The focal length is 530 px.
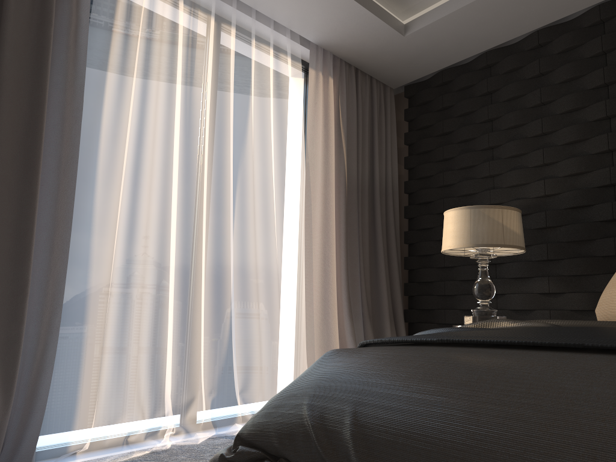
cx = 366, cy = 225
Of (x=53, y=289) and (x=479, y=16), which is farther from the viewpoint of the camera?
(x=479, y=16)

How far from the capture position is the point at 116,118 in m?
2.53

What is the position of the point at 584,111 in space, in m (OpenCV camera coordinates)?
(1.30, -0.68, 3.16)

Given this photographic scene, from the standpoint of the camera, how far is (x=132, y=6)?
8.63ft

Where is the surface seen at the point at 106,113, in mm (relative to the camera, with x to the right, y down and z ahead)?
(-1234, -532, 2519)

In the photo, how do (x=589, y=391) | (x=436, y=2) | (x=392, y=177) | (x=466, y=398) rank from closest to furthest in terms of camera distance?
(x=589, y=391) → (x=466, y=398) → (x=436, y=2) → (x=392, y=177)

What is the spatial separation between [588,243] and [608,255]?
138 mm

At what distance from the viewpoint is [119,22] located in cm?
262

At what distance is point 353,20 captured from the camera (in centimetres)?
336

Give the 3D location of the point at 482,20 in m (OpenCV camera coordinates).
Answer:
(0.74, -1.30, 3.34)

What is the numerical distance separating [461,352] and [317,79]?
285 cm

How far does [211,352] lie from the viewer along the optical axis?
2.88 m

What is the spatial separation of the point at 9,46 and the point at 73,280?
0.99 metres

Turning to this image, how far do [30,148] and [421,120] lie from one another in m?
2.71

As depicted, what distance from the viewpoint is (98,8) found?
98.9 inches

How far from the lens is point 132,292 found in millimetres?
2511

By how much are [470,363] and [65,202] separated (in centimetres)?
194

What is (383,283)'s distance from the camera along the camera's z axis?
3.82 metres

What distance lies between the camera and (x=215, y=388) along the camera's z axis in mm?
2857

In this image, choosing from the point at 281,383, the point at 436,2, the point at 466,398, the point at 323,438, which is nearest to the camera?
the point at 466,398

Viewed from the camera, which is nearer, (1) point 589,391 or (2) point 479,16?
(1) point 589,391

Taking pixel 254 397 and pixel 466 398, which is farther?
pixel 254 397

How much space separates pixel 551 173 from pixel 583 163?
0.23 m
